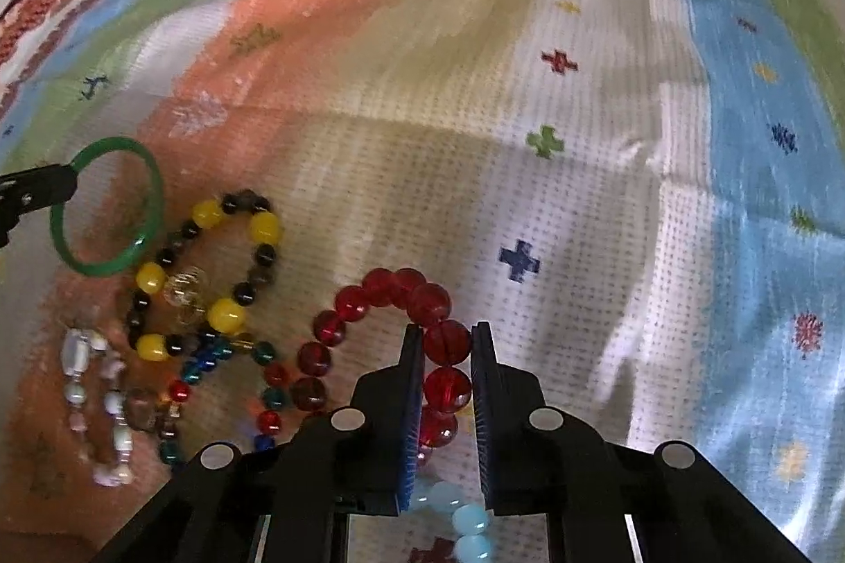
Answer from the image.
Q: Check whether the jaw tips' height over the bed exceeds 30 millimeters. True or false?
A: False
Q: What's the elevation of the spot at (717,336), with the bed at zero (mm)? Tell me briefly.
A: It's 0 millimeters up.
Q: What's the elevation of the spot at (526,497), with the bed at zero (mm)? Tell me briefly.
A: Its height is 75 millimeters.
